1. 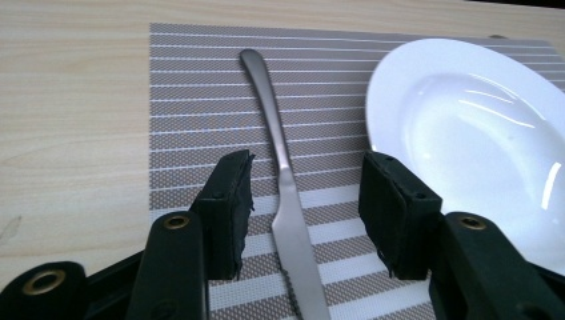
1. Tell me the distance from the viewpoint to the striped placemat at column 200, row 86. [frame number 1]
20.6 cm
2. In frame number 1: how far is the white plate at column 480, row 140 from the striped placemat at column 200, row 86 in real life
22.4 cm
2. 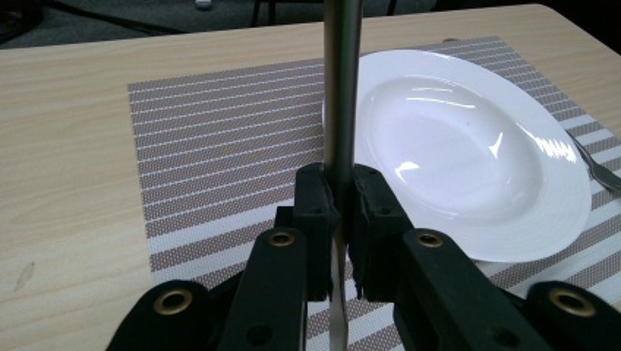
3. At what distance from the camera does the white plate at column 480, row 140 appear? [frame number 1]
23.4 cm
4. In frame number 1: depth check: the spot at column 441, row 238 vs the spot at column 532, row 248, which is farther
The spot at column 532, row 248
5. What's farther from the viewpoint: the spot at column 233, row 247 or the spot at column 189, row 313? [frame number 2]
The spot at column 233, row 247
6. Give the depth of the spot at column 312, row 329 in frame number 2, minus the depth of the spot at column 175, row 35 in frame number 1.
-3.8 cm
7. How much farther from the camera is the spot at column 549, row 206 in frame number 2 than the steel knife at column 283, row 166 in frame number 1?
3.8 cm
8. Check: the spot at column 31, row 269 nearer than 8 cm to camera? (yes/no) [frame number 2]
No
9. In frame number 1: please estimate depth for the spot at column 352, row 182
19.8 cm
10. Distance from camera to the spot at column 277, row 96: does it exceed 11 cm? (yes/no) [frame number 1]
Yes
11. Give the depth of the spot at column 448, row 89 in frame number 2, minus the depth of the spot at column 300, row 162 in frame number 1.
10.3 cm
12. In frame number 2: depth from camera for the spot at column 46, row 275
18.0 cm
